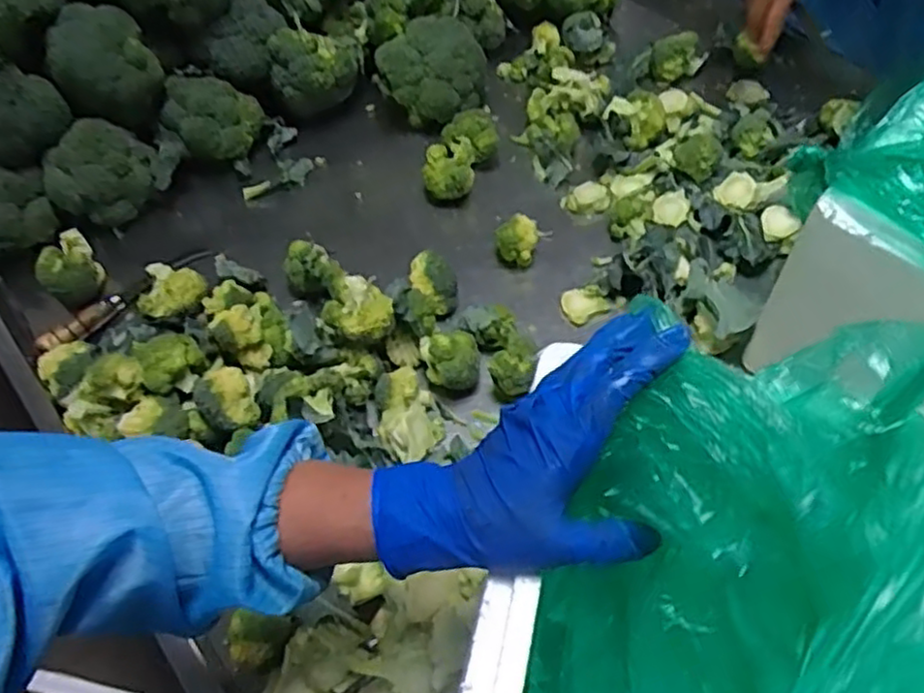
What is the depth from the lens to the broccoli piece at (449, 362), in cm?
70.9
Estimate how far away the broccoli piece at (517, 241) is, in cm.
82.6
